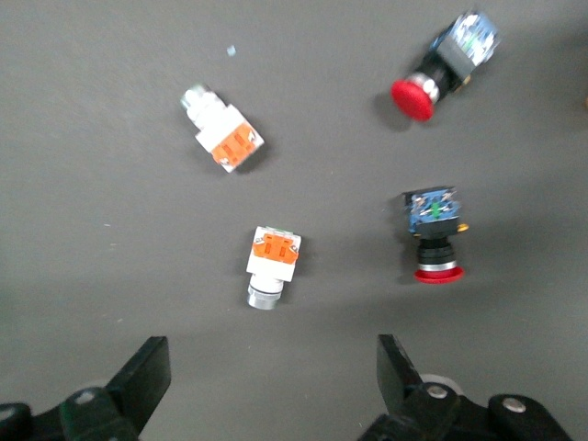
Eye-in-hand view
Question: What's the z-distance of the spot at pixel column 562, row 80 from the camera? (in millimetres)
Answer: 286 mm

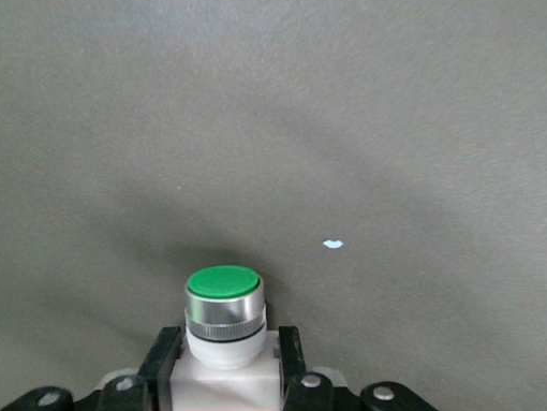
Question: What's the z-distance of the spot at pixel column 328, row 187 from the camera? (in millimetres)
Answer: 152 mm

